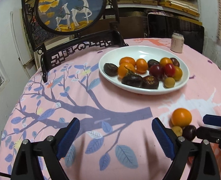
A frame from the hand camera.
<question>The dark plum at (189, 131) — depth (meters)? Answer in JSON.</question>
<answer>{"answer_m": 0.101}</answer>
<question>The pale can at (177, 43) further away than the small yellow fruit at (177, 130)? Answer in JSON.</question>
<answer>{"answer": true}</answer>
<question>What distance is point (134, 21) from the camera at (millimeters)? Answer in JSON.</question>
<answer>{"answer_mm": 891}</answer>
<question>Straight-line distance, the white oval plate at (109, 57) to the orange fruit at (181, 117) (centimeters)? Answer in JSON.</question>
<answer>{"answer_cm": 25.9}</answer>
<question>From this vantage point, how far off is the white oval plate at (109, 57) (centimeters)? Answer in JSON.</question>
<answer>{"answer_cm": 30.0}</answer>
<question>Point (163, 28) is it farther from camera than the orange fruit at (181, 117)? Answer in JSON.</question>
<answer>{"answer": true}</answer>
